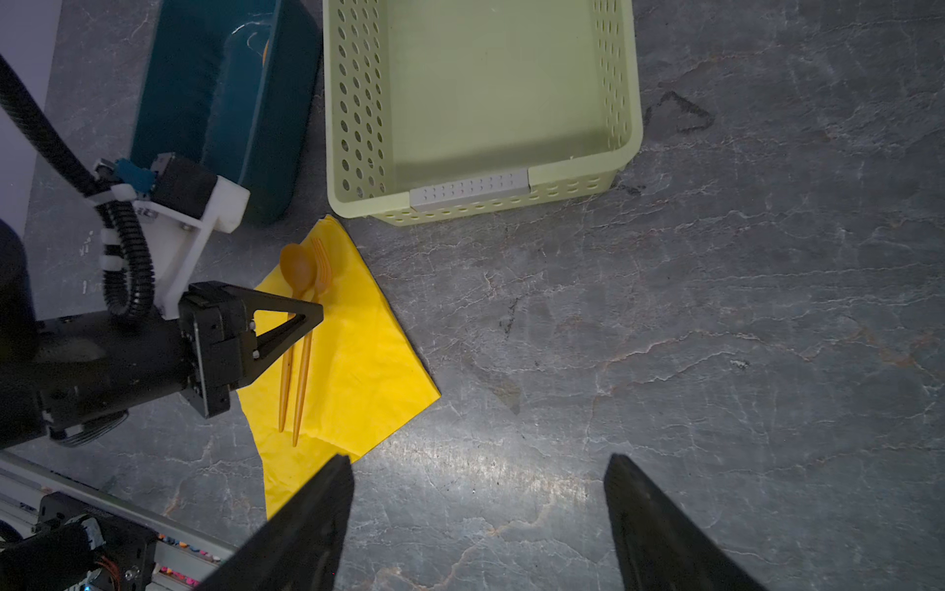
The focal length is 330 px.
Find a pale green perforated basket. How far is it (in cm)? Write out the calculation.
Location: (460, 192)
Edges: (326, 113), (640, 107)
Span in the image = sqrt((640 - 326)**2 + (113 - 107)**2) = 314 px
True span ~ 21.3 cm
Depth = focal length * true span / span in the image = 330 * 21.3 / 314 = 22.4 cm
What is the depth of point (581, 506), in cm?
25.3
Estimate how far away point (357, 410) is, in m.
0.308
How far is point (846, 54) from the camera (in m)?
0.229
